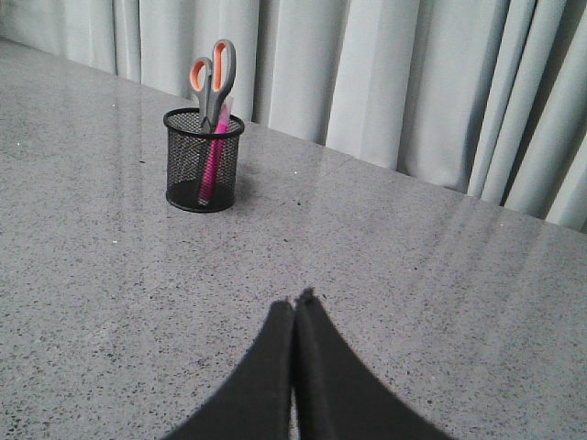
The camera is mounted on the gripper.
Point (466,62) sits 65 centimetres from the camera.
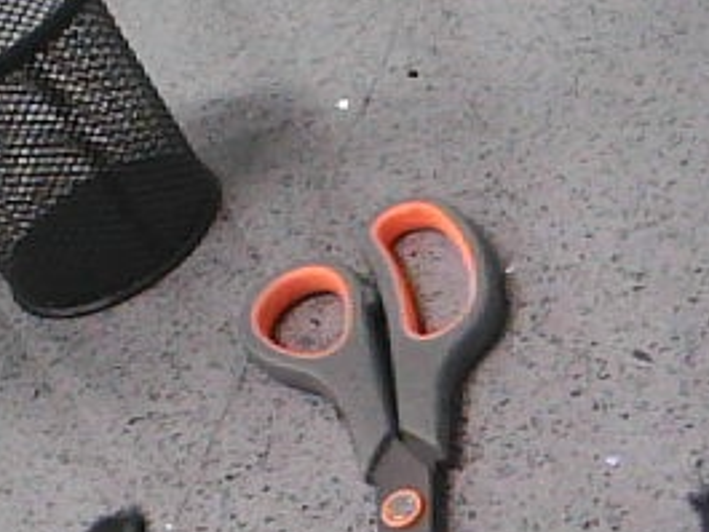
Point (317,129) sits 48 centimetres from the camera.
